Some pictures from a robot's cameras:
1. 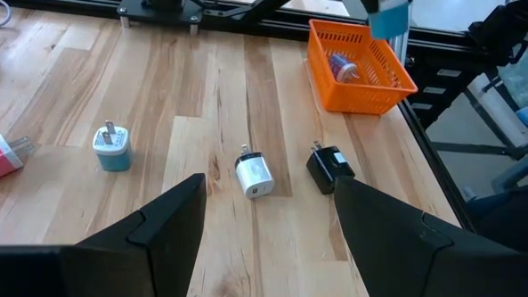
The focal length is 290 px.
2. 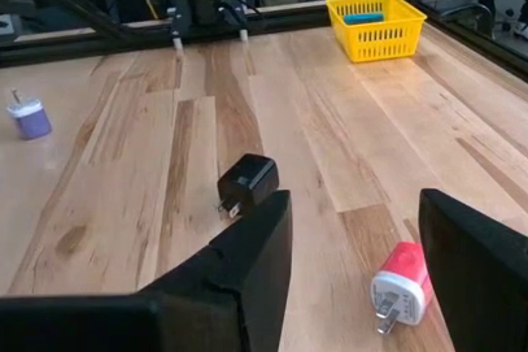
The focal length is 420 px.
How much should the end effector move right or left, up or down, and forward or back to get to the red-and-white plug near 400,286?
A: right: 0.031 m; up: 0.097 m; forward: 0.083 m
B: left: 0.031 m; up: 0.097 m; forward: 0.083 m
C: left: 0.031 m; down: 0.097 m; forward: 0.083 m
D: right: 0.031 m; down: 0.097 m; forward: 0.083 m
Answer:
D
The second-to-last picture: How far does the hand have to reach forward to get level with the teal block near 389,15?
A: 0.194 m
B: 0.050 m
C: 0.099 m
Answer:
A
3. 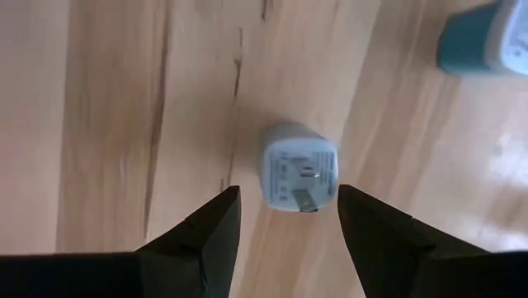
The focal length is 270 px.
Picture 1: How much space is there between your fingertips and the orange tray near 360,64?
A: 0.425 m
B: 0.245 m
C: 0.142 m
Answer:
A
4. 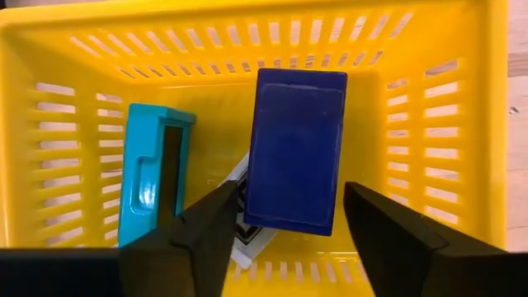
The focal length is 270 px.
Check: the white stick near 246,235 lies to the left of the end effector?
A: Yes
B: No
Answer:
A
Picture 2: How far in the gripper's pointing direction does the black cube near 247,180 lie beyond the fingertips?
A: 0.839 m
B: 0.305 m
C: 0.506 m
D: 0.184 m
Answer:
D
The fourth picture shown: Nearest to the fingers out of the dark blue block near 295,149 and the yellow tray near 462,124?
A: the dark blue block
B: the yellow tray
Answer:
A
